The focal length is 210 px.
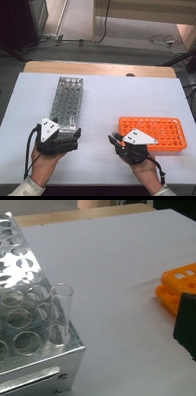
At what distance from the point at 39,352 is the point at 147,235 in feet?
1.35

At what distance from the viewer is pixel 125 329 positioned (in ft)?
0.88

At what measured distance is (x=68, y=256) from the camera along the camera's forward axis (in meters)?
0.36

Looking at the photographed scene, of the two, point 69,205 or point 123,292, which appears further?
point 69,205

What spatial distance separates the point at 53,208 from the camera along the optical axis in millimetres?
2187

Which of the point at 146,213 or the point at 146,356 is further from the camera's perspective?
the point at 146,213

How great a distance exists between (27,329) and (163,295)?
0.21m

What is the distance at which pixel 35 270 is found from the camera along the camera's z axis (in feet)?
0.66

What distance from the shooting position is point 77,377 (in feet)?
0.68

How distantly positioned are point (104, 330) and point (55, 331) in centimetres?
11.6

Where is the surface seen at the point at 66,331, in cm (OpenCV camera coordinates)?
(-2.4, 2.5, 15.4)

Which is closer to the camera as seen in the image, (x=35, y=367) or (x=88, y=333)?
(x=35, y=367)

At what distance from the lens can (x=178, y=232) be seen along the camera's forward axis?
520mm

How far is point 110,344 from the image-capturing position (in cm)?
24.7

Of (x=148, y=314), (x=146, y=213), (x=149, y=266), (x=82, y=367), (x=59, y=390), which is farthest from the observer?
(x=146, y=213)

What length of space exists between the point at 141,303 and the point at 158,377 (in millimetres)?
110

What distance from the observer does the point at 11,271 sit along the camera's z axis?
191 millimetres

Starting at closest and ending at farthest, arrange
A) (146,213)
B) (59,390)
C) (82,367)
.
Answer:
1. (59,390)
2. (82,367)
3. (146,213)

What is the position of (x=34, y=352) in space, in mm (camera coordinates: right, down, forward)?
(-44, 38, 136)

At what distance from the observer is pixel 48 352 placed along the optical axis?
13.9 centimetres

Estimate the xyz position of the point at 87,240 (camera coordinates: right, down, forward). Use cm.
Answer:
(-2.2, -11.6, 41.6)

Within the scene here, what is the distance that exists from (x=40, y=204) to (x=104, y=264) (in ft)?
7.15

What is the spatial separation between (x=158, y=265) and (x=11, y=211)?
203.3cm
